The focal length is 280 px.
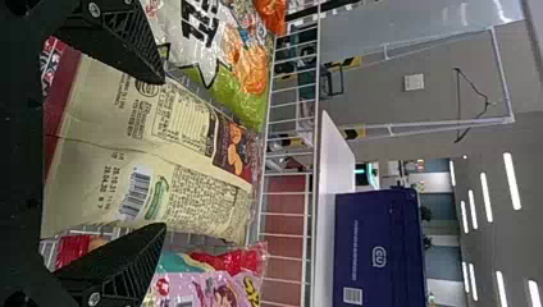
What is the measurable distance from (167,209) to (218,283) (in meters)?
0.090

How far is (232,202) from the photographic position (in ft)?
0.954

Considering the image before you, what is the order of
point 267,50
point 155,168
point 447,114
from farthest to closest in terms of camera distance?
point 447,114
point 267,50
point 155,168

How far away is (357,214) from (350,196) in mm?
83

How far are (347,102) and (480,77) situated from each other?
2.934 ft

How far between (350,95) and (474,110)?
2.798ft

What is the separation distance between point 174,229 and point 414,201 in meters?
1.015

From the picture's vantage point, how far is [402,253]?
3.278 ft

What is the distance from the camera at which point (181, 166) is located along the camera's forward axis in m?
0.228

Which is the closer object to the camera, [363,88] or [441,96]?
[441,96]

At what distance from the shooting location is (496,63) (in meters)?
1.673

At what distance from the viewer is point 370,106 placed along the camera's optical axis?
7.042ft

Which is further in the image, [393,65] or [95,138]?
[393,65]

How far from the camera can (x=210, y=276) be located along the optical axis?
0.246 metres

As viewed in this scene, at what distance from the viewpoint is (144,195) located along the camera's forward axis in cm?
19.3

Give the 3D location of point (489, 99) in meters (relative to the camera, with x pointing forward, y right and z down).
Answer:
(1.775, 1.380, -0.343)

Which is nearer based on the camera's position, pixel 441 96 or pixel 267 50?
pixel 267 50

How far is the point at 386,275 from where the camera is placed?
3.287ft

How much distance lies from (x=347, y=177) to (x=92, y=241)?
137.1 centimetres

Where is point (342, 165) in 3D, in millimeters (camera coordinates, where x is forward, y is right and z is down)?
(1391, 334, 67)

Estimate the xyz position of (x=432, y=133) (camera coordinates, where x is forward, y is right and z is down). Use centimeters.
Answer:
(201.1, 113.8, -13.6)

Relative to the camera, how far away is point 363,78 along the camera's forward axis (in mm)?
2243

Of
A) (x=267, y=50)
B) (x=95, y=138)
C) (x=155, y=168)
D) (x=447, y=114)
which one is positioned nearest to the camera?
(x=95, y=138)
